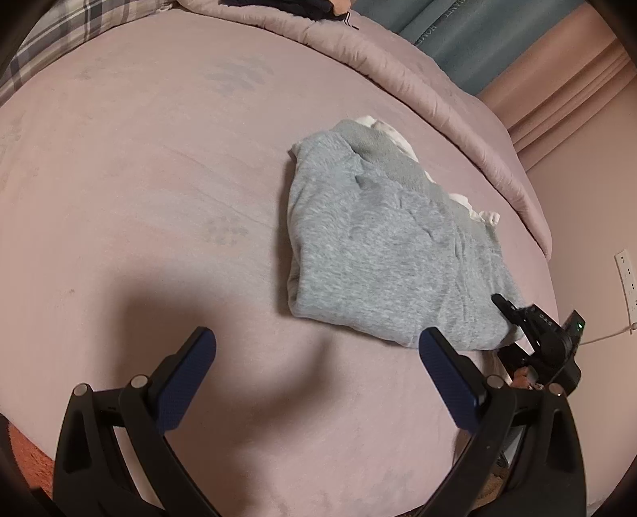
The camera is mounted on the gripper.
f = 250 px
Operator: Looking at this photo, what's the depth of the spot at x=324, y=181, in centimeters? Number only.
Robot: 19.4
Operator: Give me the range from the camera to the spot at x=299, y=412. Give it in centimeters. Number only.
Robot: 14.6
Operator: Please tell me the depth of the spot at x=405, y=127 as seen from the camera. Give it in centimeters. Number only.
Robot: 42.8
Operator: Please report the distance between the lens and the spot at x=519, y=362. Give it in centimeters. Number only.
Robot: 23.2
